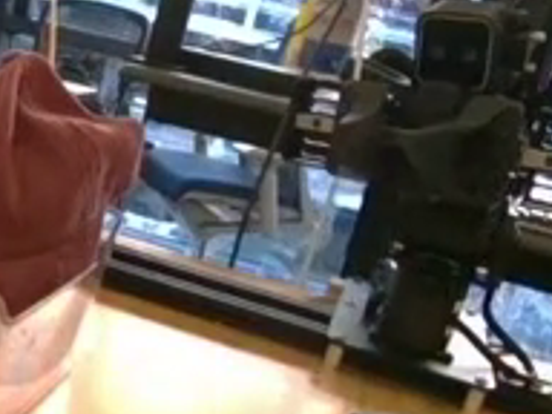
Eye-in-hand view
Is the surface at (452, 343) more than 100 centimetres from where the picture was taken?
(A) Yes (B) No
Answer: (B) No
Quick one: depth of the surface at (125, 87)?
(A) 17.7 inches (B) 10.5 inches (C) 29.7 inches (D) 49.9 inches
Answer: (D) 49.9 inches
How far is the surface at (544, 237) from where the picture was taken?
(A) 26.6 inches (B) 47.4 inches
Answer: (B) 47.4 inches
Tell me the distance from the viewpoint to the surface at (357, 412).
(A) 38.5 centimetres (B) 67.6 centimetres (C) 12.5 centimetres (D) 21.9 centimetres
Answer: (B) 67.6 centimetres
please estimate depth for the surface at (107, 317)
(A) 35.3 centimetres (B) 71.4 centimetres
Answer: (B) 71.4 centimetres
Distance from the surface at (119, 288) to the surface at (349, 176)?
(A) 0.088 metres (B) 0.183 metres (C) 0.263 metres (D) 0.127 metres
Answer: (C) 0.263 metres
